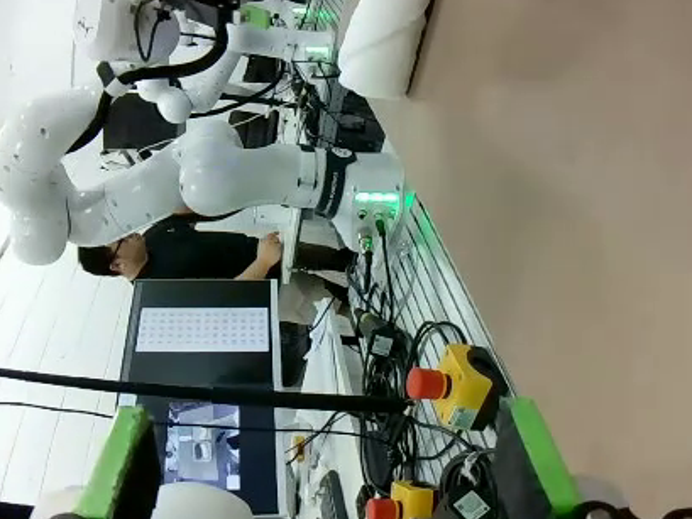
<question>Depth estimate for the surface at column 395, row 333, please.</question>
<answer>Somewhere near 103.5 cm.</answer>
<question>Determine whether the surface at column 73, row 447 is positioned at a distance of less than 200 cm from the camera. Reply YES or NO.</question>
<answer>NO</answer>
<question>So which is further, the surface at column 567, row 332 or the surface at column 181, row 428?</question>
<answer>the surface at column 181, row 428</answer>
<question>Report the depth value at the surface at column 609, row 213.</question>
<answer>Around 31.7 cm.</answer>
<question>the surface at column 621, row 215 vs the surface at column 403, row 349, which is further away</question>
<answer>The surface at column 403, row 349 lies farther out.</answer>
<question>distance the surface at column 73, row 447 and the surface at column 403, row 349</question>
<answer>They're about 256.0 cm apart.</answer>
